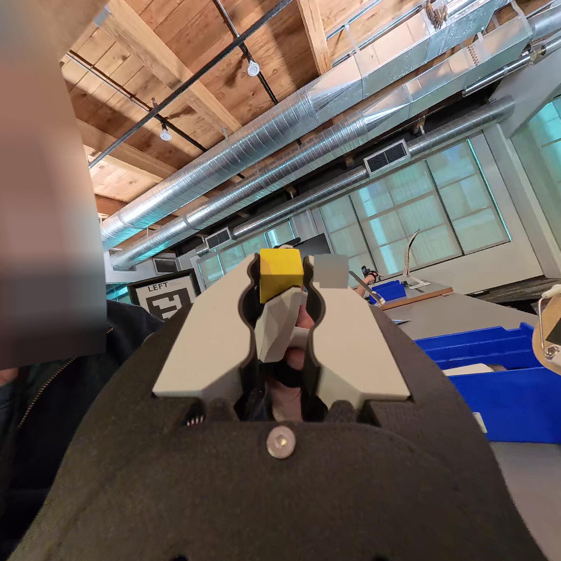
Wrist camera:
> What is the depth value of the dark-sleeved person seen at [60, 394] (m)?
0.3
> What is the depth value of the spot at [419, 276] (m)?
4.7
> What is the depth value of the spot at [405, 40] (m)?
2.2
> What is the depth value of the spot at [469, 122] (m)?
3.7
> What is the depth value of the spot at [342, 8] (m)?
2.3
